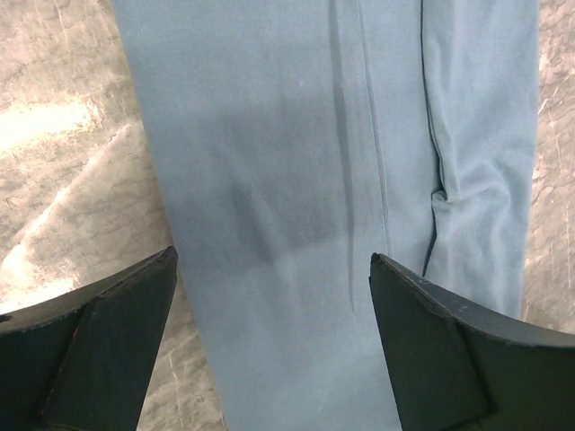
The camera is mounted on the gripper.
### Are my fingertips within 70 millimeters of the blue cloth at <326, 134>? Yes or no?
No

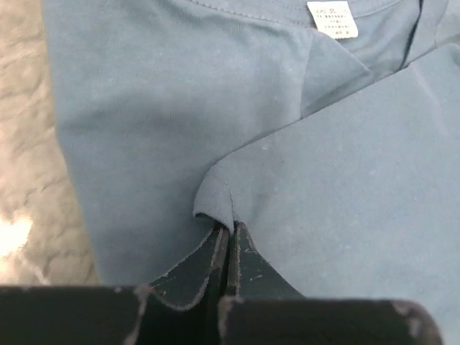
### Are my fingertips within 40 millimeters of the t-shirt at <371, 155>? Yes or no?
No

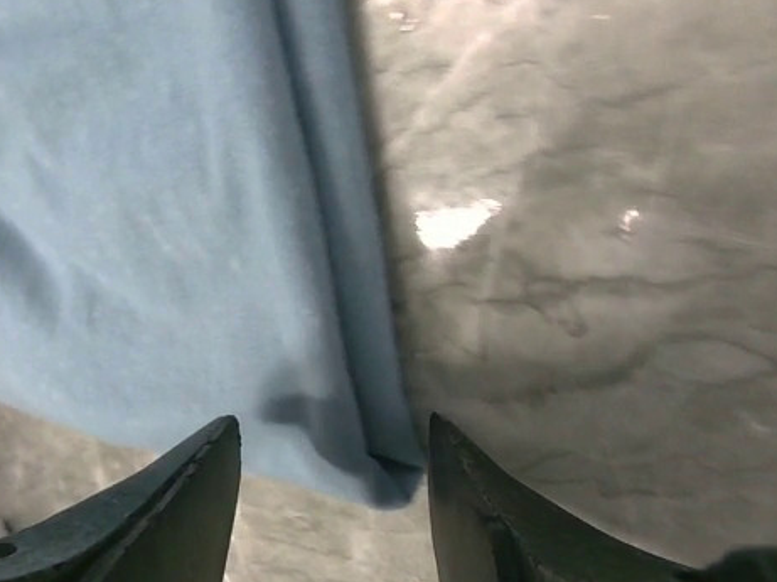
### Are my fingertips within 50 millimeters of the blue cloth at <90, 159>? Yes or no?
No

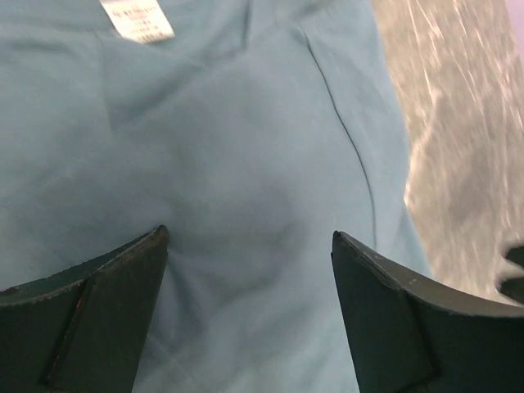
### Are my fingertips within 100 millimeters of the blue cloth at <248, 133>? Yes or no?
Yes

